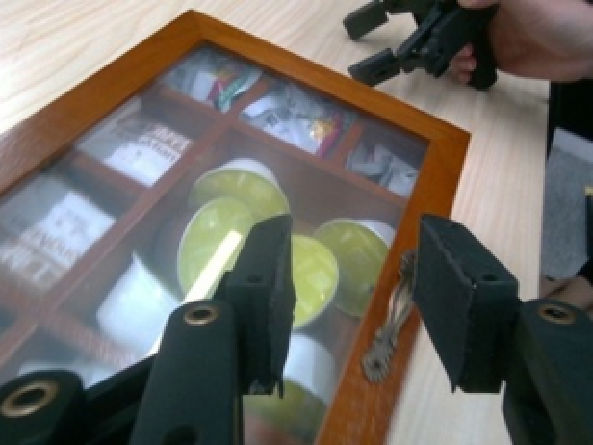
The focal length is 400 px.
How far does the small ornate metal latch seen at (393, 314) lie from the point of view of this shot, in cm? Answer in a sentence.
The range from the camera to the small ornate metal latch seen at (393, 314) is 16.1 centimeters.
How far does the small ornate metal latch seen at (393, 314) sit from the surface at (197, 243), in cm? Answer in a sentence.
The surface at (197, 243) and the small ornate metal latch seen at (393, 314) sit about 9.3 centimeters from each other.
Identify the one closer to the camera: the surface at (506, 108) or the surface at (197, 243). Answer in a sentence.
Between the surface at (197, 243) and the surface at (506, 108), the nearer to the camera turns out to be the surface at (197, 243).
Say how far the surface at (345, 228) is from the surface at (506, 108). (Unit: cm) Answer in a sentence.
The distance from the surface at (345, 228) to the surface at (506, 108) is 28.8 centimeters.
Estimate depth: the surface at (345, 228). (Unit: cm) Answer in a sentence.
Looking through the camera, the surface at (345, 228) is about 20.3 centimeters away.
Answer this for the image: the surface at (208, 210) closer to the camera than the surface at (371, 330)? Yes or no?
No.
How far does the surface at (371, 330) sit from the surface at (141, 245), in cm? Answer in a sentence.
Measured point to point, the surface at (141, 245) and the surface at (371, 330) are 10.8 centimeters apart.
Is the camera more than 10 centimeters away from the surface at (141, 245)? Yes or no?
Yes.
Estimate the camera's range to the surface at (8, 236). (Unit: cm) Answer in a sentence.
The surface at (8, 236) lies at roughly 17.5 centimeters from the camera.
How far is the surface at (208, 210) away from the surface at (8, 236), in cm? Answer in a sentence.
The segment joining the surface at (208, 210) and the surface at (8, 236) has a length of 8.3 centimeters.
